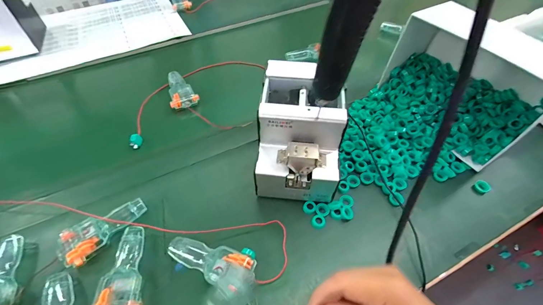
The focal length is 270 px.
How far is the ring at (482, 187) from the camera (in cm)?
46.8
